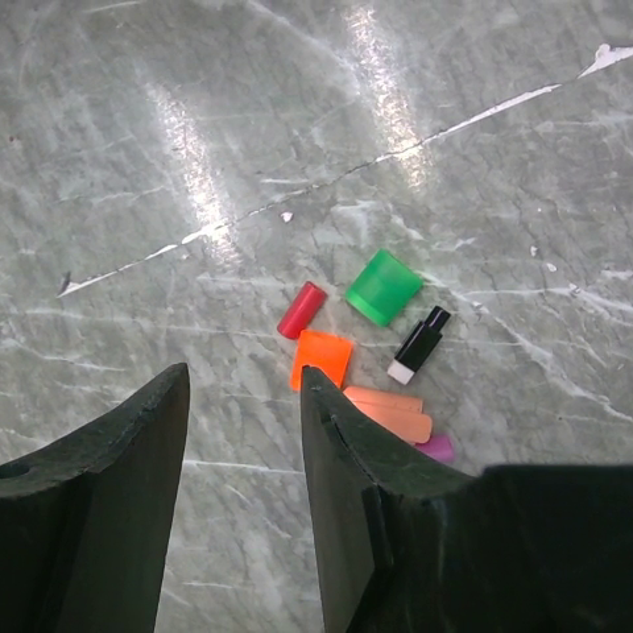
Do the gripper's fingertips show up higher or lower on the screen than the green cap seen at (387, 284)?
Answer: Lower.
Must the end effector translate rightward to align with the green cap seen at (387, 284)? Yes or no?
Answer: Yes.
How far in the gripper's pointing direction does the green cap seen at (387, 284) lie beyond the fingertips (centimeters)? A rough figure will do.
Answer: 9
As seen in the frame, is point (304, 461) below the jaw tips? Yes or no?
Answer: Yes.
